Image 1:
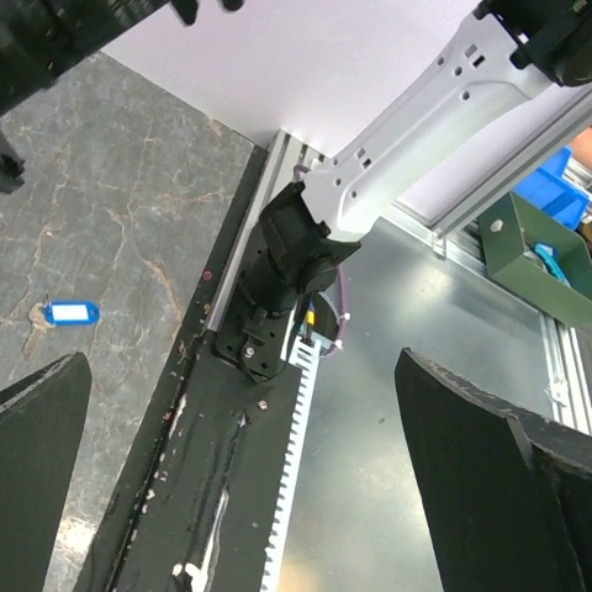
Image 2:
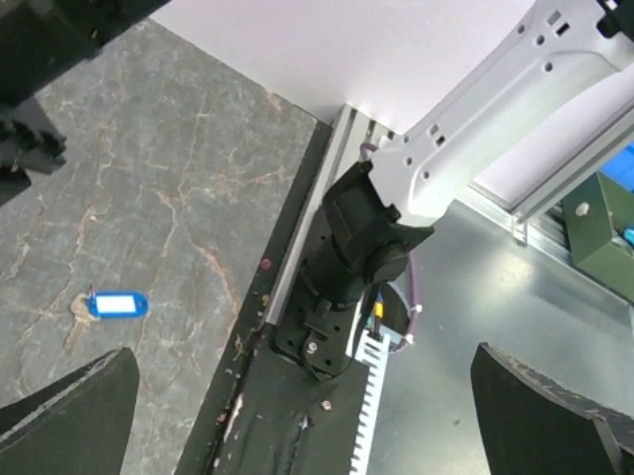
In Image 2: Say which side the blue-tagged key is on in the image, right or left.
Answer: Left
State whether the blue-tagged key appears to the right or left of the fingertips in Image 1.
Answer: Left
